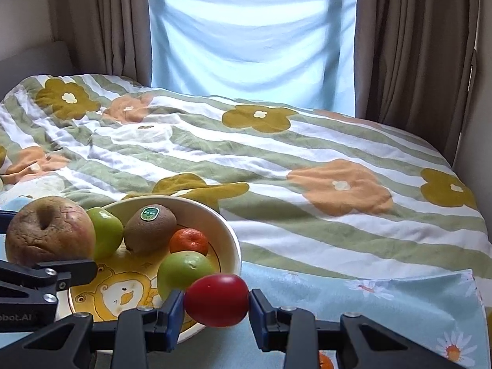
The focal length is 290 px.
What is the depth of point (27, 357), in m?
0.057
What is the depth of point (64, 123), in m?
1.064
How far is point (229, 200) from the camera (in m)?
0.654
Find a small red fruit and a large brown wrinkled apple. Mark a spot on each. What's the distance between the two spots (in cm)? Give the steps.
Small red fruit: at (217, 305), depth ≈ 13.2 cm
Large brown wrinkled apple: at (50, 232), depth ≈ 17.5 cm
Gap in the image plane ≈ 11.6 cm
Depth gap = 17.5 − 13.2 = 4.3 cm
Distance = √(gap in the image plane² + depth gap²) = √(11.6² + 4.3²) = 12.4 cm
